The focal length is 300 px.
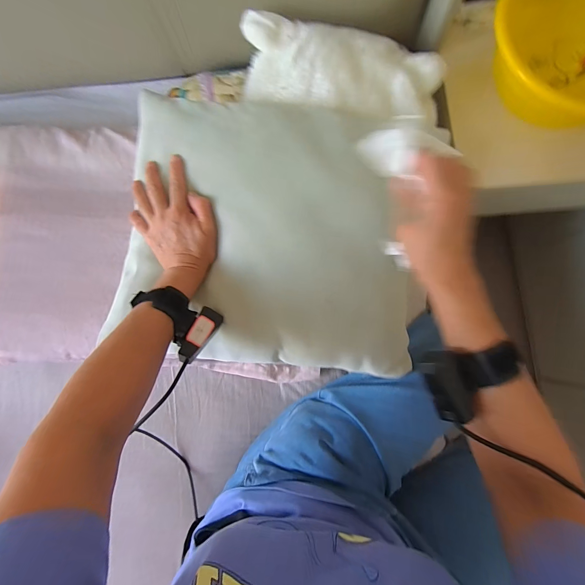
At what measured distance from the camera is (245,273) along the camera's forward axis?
393mm

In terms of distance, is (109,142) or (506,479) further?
(109,142)

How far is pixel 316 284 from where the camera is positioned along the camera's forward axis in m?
0.396

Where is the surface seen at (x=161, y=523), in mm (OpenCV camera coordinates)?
(-227, 402, 525)

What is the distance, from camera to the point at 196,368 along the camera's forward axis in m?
0.546

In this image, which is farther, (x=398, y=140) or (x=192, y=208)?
(x=192, y=208)

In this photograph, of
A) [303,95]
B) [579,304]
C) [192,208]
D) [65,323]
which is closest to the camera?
[192,208]

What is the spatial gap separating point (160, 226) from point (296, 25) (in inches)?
14.09

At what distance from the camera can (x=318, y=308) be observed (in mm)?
400

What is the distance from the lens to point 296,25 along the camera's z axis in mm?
444

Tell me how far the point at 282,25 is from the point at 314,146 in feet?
0.697

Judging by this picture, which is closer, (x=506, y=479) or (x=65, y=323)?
(x=506, y=479)

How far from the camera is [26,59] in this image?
793mm

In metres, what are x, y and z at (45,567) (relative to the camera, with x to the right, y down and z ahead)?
(-0.137, 0.152, 0.168)

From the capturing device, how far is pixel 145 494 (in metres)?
0.534

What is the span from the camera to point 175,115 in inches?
17.14

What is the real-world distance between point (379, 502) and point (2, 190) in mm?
766

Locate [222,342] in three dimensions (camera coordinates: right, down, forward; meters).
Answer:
(-0.098, 0.070, 0.423)

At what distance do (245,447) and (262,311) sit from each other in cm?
29.4

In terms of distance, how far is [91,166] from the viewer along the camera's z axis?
20.30 inches

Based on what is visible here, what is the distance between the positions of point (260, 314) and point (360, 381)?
0.744 ft

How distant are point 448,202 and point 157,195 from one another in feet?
1.166

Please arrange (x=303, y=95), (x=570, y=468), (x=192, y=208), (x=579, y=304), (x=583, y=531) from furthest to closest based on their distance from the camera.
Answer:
(x=579, y=304), (x=303, y=95), (x=192, y=208), (x=570, y=468), (x=583, y=531)
